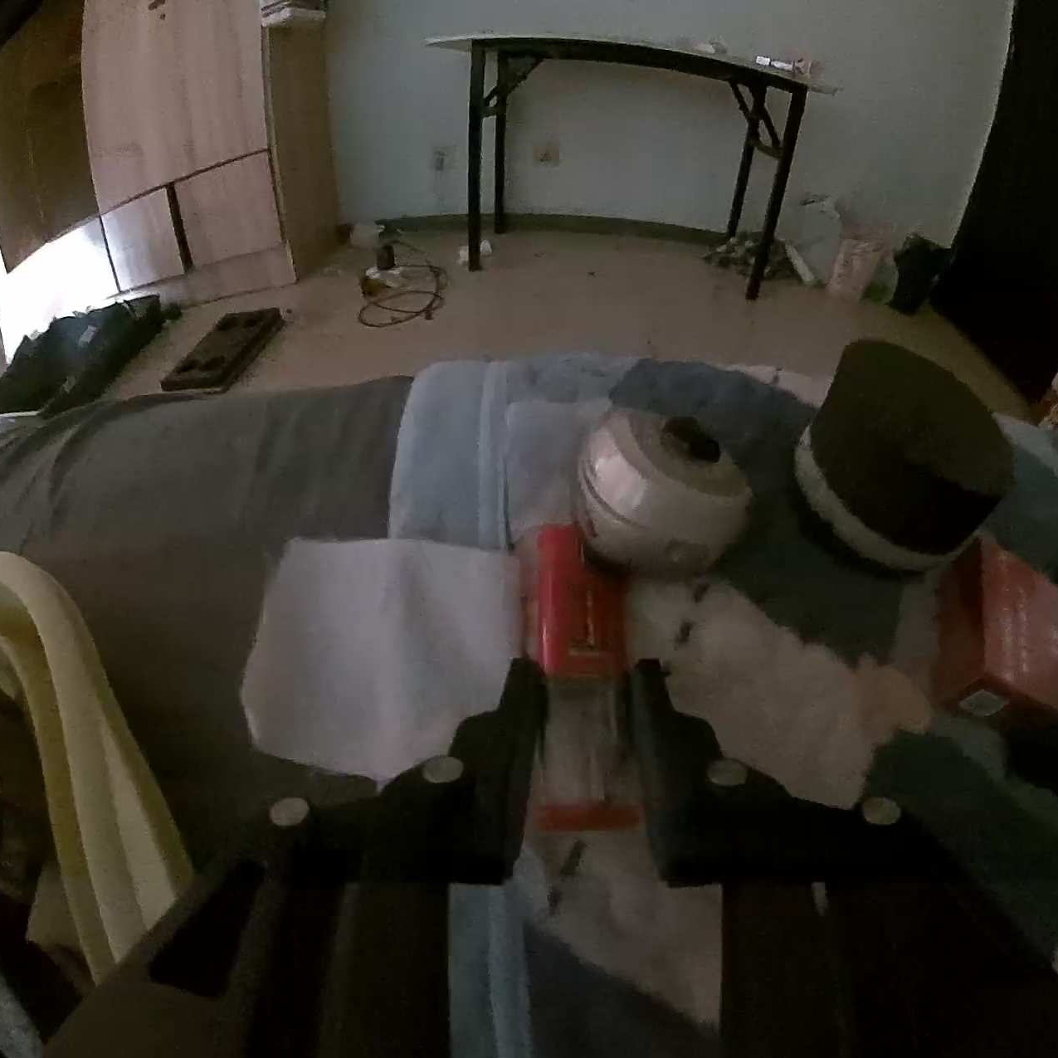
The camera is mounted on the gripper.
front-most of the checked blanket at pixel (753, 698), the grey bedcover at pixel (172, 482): checked blanket
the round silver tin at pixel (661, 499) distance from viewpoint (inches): 4.9
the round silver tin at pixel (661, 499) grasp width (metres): 0.047
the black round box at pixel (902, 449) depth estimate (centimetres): 10.5
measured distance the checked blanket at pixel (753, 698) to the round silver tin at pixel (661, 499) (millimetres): 59
